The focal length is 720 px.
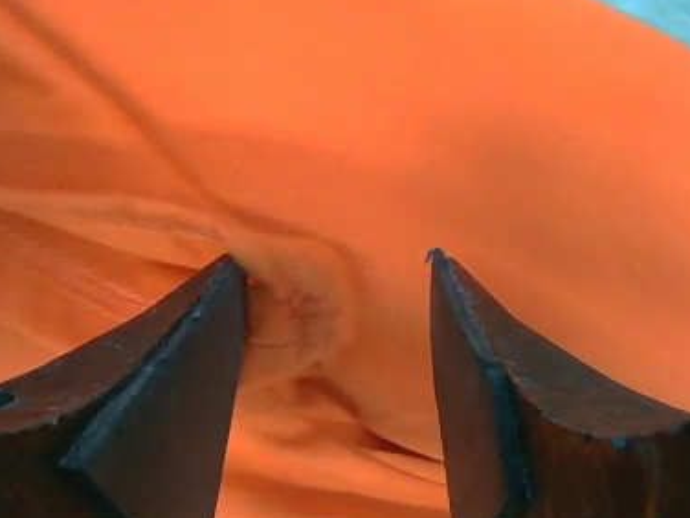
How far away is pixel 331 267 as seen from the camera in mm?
178

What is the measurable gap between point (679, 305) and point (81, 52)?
0.162 m

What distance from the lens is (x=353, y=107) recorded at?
17.4 centimetres

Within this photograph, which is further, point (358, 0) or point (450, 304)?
point (358, 0)

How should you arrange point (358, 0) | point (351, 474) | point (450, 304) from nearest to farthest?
point (450, 304) < point (358, 0) < point (351, 474)

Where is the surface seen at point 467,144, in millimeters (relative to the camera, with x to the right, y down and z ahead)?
(30, -28, 177)

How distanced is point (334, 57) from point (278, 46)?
14 mm

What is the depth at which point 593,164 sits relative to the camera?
0.179m

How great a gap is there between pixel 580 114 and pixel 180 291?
0.357 ft

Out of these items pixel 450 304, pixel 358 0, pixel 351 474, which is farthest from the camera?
pixel 351 474

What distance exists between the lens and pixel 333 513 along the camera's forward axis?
0.197 m

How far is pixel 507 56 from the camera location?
17.3 centimetres

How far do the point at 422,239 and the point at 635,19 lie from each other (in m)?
0.077

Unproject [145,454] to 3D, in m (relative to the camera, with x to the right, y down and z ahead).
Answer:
(-0.023, 0.022, 0.087)

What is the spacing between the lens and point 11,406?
0.256ft

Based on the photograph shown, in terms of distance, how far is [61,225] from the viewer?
17.4cm

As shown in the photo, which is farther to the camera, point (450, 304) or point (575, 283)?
point (575, 283)

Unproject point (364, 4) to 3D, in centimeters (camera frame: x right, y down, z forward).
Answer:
(0.5, -6.1, 16.9)

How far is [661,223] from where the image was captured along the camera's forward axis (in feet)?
0.600

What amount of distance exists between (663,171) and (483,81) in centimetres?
5.2

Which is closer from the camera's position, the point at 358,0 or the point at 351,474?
the point at 358,0

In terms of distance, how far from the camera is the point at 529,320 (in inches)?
7.38
